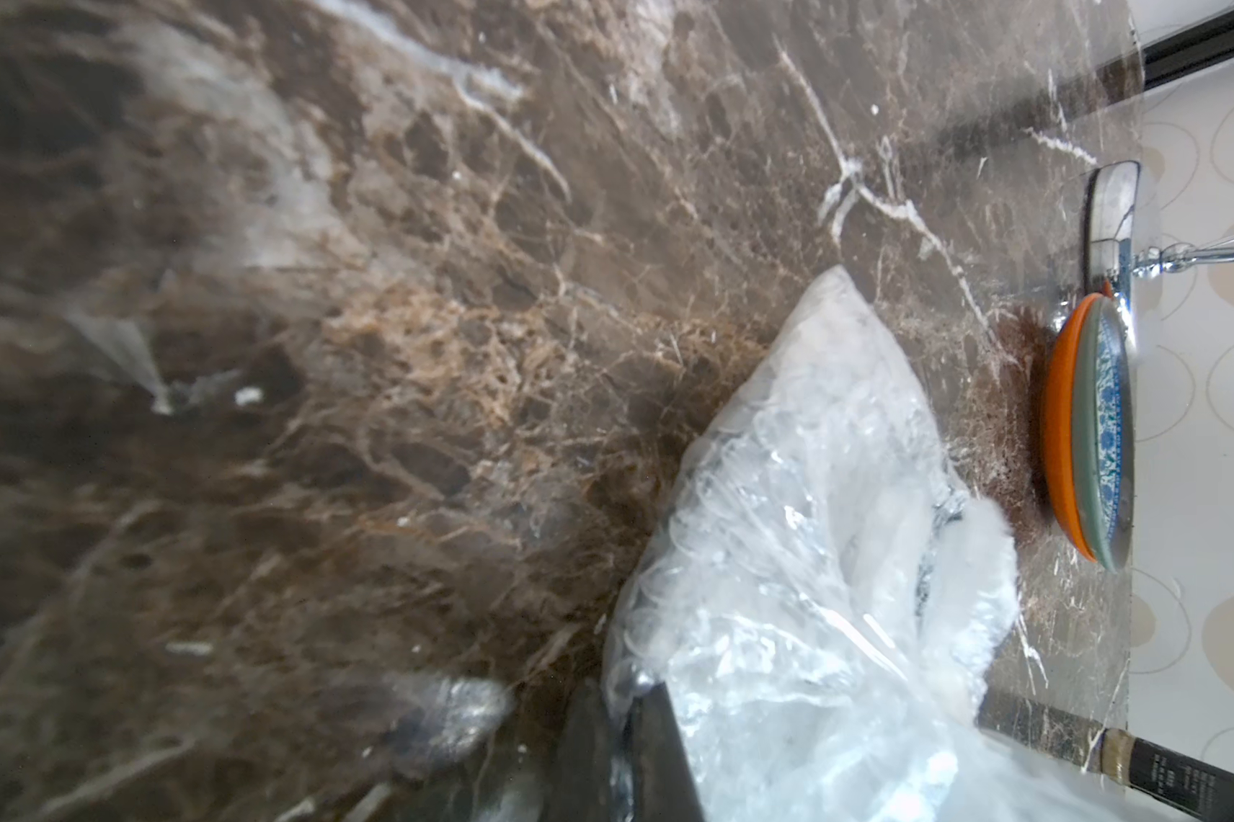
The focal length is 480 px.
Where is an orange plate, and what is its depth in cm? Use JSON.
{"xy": [1059, 468], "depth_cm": 25.9}
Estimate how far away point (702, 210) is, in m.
0.120
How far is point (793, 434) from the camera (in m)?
0.108
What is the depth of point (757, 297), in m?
0.133
